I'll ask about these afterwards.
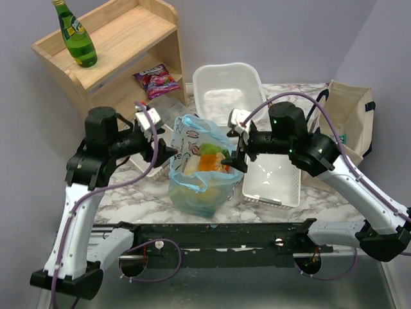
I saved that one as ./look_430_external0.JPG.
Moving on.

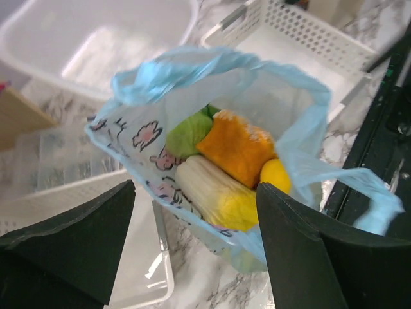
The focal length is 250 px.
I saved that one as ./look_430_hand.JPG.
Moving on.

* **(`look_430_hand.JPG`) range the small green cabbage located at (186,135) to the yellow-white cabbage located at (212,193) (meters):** 0.106
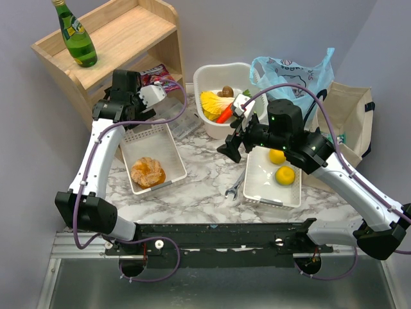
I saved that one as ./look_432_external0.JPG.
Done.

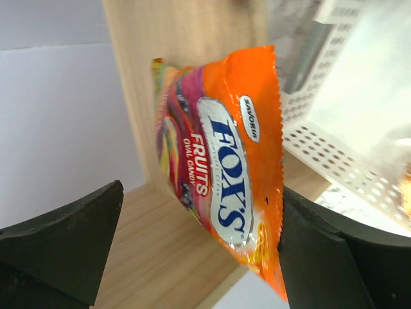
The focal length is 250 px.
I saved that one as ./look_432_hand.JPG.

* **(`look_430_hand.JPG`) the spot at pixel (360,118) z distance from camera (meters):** 0.517
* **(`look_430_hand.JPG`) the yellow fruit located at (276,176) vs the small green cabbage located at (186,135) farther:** small green cabbage
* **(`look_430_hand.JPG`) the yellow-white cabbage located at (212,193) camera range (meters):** 0.404
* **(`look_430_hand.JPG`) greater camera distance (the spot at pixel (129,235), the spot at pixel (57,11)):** spot at pixel (57,11)
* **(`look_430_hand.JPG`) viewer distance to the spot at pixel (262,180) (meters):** 0.369
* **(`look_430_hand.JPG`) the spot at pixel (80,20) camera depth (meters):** 0.592
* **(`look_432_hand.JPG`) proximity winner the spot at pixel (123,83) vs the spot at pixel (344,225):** spot at pixel (344,225)
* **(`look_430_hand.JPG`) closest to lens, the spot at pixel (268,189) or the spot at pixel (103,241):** spot at pixel (103,241)
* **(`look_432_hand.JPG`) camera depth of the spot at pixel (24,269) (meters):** 0.068
